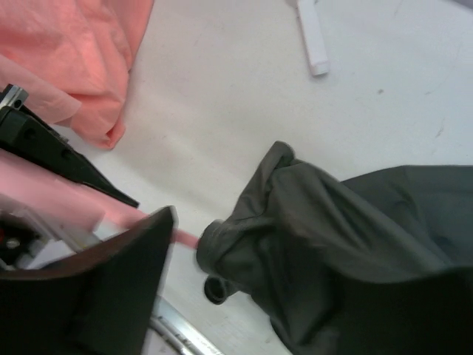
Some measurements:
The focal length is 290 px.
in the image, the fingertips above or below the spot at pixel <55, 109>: below
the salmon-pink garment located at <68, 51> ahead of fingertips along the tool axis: 32 cm
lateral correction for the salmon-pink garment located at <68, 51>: left 24 cm
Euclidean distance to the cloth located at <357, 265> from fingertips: 8 cm
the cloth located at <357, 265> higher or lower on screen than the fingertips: lower
